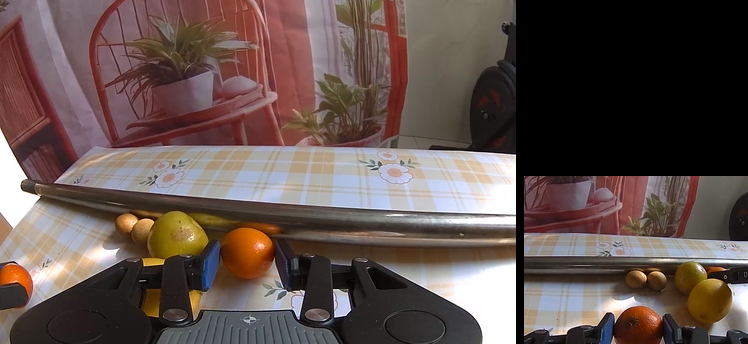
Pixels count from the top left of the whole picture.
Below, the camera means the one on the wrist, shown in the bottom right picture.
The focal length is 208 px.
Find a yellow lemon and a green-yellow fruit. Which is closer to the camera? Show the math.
Yellow lemon: at (709, 300), depth ≈ 22.7 cm
Green-yellow fruit: at (689, 272), depth ≈ 27.6 cm
Comparison: 22.7 < 27.6
Closer: yellow lemon
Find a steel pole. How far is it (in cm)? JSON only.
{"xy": [558, 265], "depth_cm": 27.7}
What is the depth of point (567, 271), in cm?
28.1
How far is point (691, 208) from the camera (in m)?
1.036
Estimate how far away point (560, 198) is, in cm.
52.1
